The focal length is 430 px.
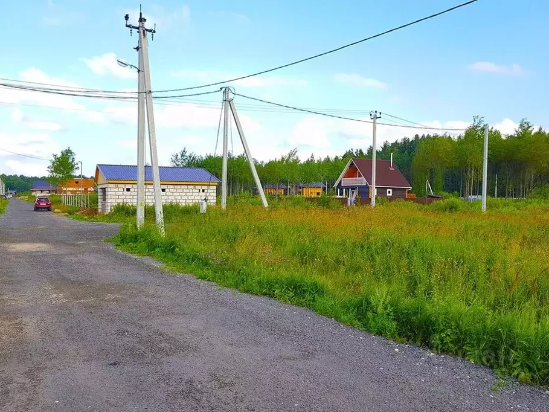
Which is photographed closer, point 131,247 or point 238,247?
point 238,247

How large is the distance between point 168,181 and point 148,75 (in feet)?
65.0

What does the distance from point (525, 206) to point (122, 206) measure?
1033 inches

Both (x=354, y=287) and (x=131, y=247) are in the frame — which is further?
(x=131, y=247)

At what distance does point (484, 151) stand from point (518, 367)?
23941mm

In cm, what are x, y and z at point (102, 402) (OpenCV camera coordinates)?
(-136, 155, 338)

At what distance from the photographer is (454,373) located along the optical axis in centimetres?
409

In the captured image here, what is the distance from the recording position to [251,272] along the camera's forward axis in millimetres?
7924

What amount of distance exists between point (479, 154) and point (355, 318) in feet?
151

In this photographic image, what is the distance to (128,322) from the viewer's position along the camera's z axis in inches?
218

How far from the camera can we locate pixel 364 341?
193 inches

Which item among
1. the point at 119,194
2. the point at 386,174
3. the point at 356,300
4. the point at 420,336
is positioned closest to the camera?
the point at 420,336

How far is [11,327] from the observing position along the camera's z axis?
531 cm

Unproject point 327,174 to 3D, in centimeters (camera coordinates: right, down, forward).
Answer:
(961, -561, 7759)

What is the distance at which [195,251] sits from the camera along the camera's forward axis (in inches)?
406

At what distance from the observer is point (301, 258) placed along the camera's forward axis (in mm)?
9275

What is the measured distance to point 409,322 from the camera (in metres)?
5.16

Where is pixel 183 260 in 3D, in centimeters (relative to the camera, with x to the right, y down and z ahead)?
(-213, 126, 1002)

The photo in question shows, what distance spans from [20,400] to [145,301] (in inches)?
126

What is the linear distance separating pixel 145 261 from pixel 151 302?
411 centimetres

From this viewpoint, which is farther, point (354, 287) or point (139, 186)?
point (139, 186)

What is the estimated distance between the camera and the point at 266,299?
22.2ft

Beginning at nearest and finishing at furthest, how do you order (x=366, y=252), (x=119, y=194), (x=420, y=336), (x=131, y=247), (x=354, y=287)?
(x=420, y=336)
(x=354, y=287)
(x=366, y=252)
(x=131, y=247)
(x=119, y=194)
